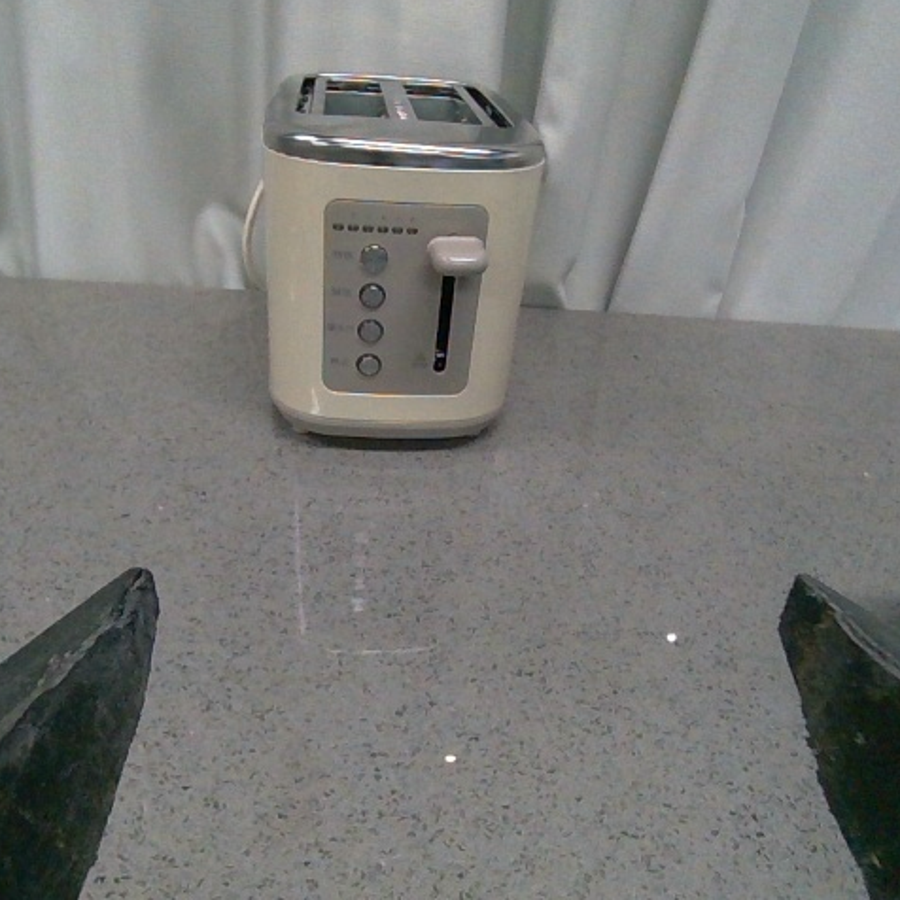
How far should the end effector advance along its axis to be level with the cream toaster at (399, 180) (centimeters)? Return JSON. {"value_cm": 32.5}
